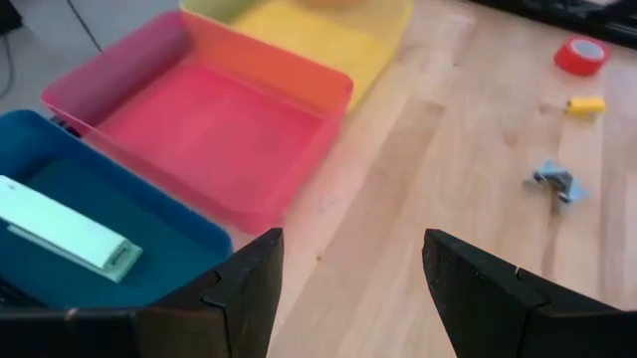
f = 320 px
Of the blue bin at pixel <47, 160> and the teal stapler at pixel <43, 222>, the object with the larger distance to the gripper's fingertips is the blue bin.
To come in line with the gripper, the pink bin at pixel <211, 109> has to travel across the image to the right.
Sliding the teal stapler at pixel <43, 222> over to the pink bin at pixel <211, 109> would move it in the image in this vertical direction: up.
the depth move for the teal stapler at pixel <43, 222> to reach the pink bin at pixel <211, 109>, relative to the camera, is farther
